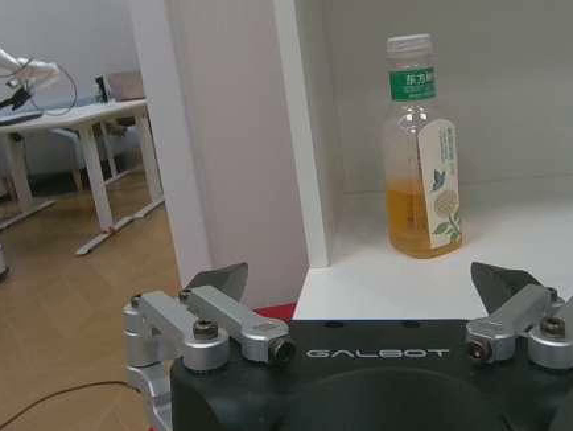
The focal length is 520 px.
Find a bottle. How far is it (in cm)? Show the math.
Position in the image: (419, 138)
Endpoints: (412, 36), (427, 257)
Size in the image = √((427 - 412)² + (257 - 36)²) = 222 px
Real size ≈ 20.1 cm
Distance from the camera = focal length · real size / size in the image = 520 · 20.1 / 222 = 47.1 cm
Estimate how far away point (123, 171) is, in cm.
470.3
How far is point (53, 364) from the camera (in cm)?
179.6
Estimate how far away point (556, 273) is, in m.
0.427
